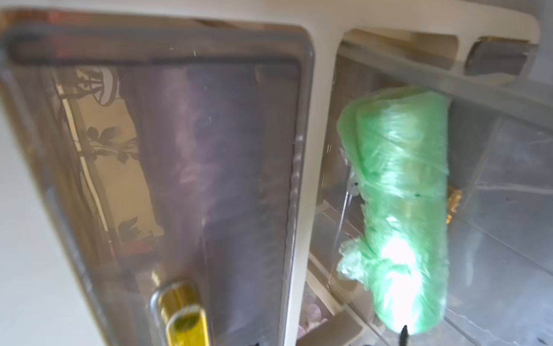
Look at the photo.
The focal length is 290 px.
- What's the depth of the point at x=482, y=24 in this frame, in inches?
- It's about 4.9 in away.
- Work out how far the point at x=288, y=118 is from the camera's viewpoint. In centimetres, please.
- Its depth is about 9.3 cm.
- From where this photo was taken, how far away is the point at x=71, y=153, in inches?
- Approximately 2.7 in.
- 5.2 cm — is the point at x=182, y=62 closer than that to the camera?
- no
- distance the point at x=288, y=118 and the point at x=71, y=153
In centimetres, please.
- Estimated: 5.5 cm.
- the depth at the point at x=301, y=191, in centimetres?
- 10.7 cm, roughly.
